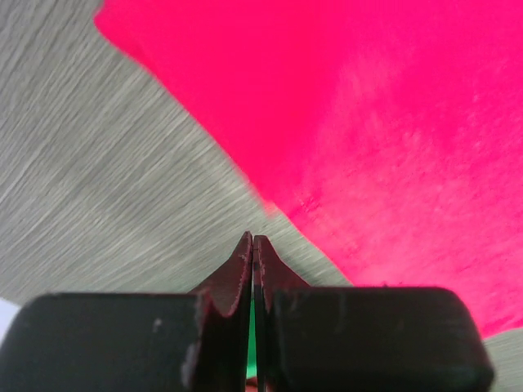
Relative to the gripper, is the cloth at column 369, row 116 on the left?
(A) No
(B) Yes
(A)
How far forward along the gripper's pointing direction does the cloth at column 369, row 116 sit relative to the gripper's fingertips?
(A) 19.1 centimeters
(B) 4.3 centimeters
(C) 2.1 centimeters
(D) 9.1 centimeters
(B)
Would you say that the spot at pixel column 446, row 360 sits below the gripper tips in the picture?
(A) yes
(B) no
(A)
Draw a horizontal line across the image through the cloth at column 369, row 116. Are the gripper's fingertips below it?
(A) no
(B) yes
(B)
